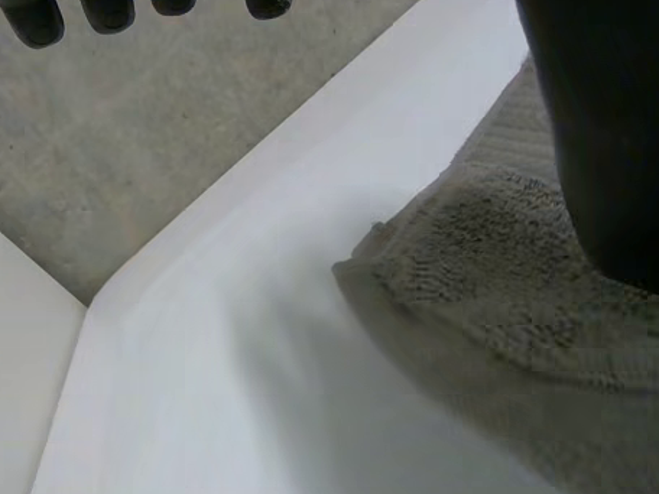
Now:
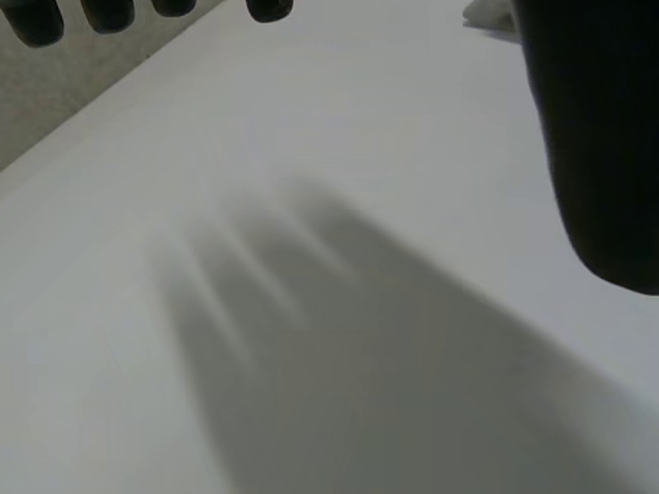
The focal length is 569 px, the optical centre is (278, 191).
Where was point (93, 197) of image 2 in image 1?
[307, 243]
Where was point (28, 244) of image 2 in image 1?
[223, 312]
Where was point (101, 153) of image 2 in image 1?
[302, 187]
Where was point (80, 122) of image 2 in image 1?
[260, 156]
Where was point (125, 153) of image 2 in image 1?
[339, 183]
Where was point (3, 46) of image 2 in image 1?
[172, 76]
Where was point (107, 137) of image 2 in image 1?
[305, 167]
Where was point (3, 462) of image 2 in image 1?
out of view
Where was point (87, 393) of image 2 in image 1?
out of view
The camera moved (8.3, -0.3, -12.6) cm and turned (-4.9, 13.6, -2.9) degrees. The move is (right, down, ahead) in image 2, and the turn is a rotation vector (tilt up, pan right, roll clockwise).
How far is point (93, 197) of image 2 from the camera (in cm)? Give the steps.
Match in image 1: (307, 243)
Lens distortion: small
With the camera's turn undone = (307, 243) rotated by (4.9, -13.6, 2.9) degrees = (169, 192)
Parallax in x = 169 − 93 = 76 px
Pixels from centre = 169 − 278 = -109 px
Depth = (focal length × move right − pixels from centre × move ahead) ÷ parallax = (569 × 8.3 − (-109) × (-12.6)) ÷ 76 = (4722.7 − 1373.4) ÷ 76 = 3349.3 ÷ 76 = 44.1 cm
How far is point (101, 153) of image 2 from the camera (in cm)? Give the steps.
Match in image 1: (302, 187)
Lens distortion: small
With the camera's turn undone = (302, 187) rotated by (4.9, -13.6, 2.9) degrees = (167, 135)
Parallax in x = 167 − 101 = 66 px
Pixels from centre = 167 − 278 = -111 px
Depth = (focal length × move right − pixels from centre × move ahead) ÷ parallax = (569 × 8.3 − (-111) × (-12.6)) ÷ 66 = (4722.7 − 1398.6) ÷ 66 = 3324.1 ÷ 66 = 50.4 cm
